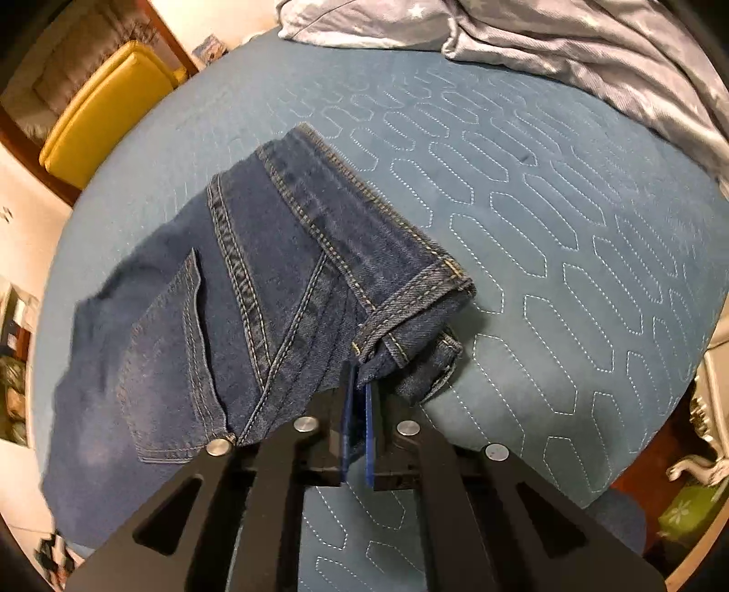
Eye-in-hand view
**What depth does the camera see the spot at [345, 325] at? No need to be exact. Tell me briefly.**
13cm or so.

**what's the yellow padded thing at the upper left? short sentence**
It looks like the back of a yellow chair.

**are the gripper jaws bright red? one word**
No

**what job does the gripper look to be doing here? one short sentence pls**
It looks to be folding or picking up a pair of jeans.

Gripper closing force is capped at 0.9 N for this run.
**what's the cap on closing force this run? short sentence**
The closing force is capped at 0.9 N.

**Distance, the spot at [525, 393] to the blue quilted bedcover at pixel [547, 205]? No need to be exact. Tell me briefly.**
About 12cm, straight-line.

